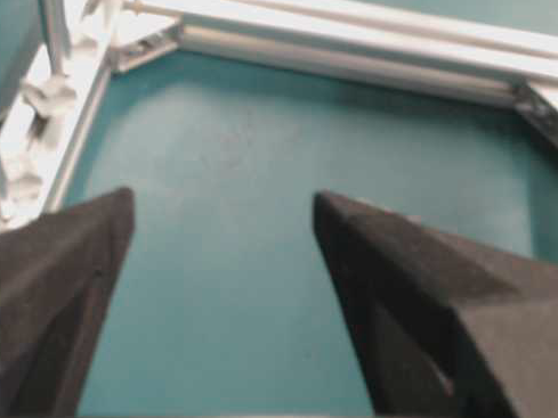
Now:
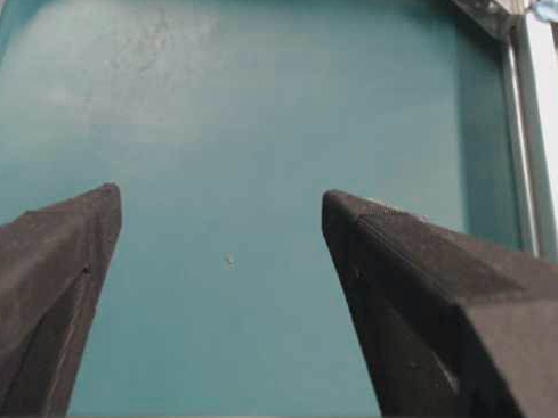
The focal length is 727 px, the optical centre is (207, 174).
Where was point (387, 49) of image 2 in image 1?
[462, 160]
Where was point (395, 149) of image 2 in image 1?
hidden
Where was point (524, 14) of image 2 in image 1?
out of view
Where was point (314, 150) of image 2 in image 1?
hidden
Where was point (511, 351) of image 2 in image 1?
on the gripper
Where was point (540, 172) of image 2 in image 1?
out of view
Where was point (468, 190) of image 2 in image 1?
hidden
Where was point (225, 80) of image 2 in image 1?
[307, 180]
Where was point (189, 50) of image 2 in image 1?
[274, 150]
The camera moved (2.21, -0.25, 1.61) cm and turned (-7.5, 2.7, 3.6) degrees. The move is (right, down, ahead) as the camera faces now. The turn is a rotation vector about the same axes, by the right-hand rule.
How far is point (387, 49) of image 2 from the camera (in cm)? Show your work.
Same point in image 1: (462, 160)
Lens distortion: small
With the camera's turn undone = (462, 160) rotated by (7.5, -2.7, -3.6) degrees = (423, 50)
Parallax in x = 423 - 387 = 36 px
Pixels from centre = 423 - 207 = 216 px
Depth = (focal length * move right - pixels from centre * move ahead) / parallax = (727 * 2.21 - 216 * 1.61) / 36 = (1606.67 - 347.76) / 36 = 1258.91 / 36 = 35.0 cm
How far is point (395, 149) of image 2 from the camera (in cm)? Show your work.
Same point in image 1: hidden, so can't triangulate
Depth: about 31.9 cm
